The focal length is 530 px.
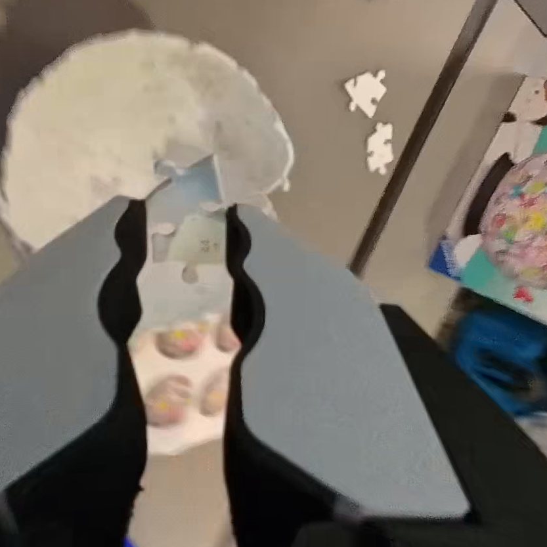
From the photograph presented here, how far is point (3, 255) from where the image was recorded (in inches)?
10.67

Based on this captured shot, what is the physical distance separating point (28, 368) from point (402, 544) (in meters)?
0.054

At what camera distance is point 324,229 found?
1.401 ft

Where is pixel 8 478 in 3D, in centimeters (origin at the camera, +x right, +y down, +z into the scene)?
(-3.3, 2.5, 6.1)

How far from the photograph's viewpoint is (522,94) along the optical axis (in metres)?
0.507

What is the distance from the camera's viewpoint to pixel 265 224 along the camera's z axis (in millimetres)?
117

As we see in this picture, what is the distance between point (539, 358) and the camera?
2.074 meters

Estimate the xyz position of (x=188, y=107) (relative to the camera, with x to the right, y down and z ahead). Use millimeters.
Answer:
(-38, -73, 225)

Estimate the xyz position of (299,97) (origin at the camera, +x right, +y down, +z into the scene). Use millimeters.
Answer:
(14, -119, 358)

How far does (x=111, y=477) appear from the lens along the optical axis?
6.9 centimetres

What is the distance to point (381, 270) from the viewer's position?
0.494 meters

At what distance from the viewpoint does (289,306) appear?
95 millimetres

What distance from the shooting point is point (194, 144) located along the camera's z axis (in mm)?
236

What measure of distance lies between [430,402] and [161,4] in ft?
0.867
